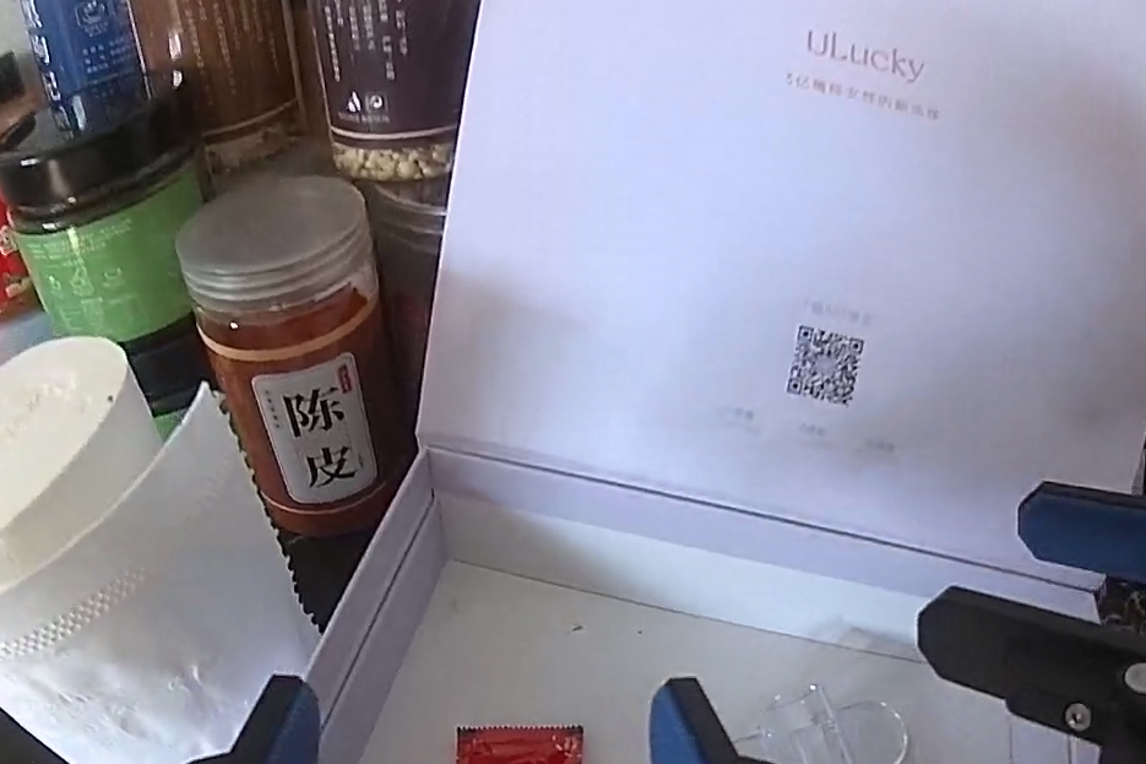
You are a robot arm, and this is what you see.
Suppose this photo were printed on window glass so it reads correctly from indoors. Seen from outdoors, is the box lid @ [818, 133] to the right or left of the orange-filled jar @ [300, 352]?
Left.
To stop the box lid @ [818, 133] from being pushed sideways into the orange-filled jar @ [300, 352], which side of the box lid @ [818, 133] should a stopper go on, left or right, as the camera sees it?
Left.
